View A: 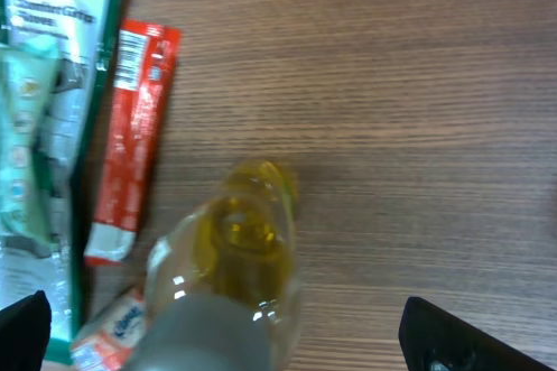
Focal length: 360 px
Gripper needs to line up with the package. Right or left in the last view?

left

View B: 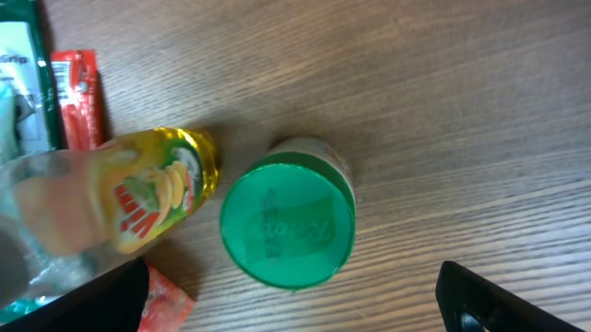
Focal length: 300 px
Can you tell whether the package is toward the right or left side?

left

